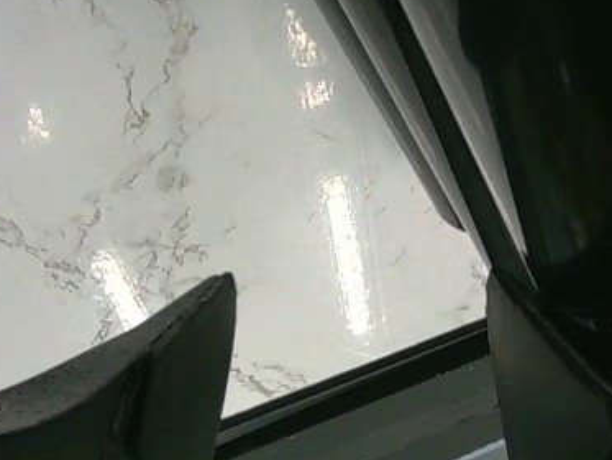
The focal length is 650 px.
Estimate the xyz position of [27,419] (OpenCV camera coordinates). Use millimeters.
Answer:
(-28, 19, 69)

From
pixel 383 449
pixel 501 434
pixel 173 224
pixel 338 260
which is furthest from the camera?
pixel 501 434

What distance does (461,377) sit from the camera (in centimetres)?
42.5

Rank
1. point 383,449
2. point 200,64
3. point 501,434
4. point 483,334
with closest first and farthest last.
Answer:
1. point 200,64
2. point 483,334
3. point 383,449
4. point 501,434

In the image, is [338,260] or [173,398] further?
[338,260]

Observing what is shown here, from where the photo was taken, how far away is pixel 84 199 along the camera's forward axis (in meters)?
0.257

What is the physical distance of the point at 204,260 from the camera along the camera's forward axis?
29.5cm

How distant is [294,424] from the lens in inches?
15.84

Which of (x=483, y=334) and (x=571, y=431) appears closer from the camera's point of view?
(x=571, y=431)

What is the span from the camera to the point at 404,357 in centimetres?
39.4

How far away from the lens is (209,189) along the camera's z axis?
0.272m

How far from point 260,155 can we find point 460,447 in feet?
1.043

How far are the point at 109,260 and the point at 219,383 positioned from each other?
0.521ft

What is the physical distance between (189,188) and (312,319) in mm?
112

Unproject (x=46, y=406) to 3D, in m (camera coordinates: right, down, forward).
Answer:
(-0.029, 0.020, 0.076)

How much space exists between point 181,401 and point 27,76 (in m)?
0.155

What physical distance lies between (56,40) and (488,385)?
350mm

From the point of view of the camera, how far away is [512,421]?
123 millimetres

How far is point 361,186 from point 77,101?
126mm

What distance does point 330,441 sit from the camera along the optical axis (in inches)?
16.54

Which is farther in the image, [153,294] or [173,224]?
[153,294]

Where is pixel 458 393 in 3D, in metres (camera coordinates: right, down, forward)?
(0.104, 0.111, 0.435)

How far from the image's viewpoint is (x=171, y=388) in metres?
0.104
